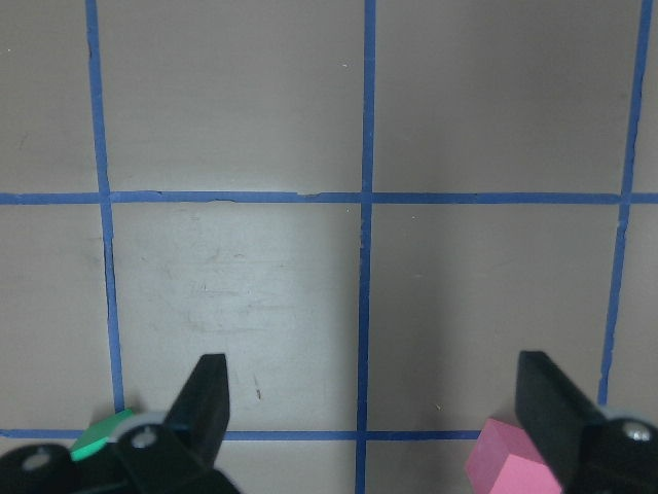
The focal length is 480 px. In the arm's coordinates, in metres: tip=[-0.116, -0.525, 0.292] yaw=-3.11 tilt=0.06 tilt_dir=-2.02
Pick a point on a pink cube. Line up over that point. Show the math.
Pink cube: at (506, 463)
Going straight down, the gripper lands at: (347, 240)
Error right in the image: about 0.136 m
Error up in the image: about -0.192 m
Image right, in the arm's axes = (cos(yaw), sin(yaw)) = (cos(-3.11), sin(-3.11)) = (-1.000, -0.032)
Image up, in the arm's axes = (-sin(yaw), cos(yaw)) = (0.032, -1.000)
Move = error right * image right + error up * image up = 0.136 * (-1.000, -0.032) + (-0.192) * (0.032, -1.000) = (-0.142, 0.188) m
Target = tip + move = (-0.116, -0.525) + (-0.142, 0.188) = (-0.258, -0.337) m
Distance to move = sqrt((-0.142)^2 + 0.188^2) = 0.236 m
Lined up before moving (within 0.02 m)? 0.236 >= 0.02, so no
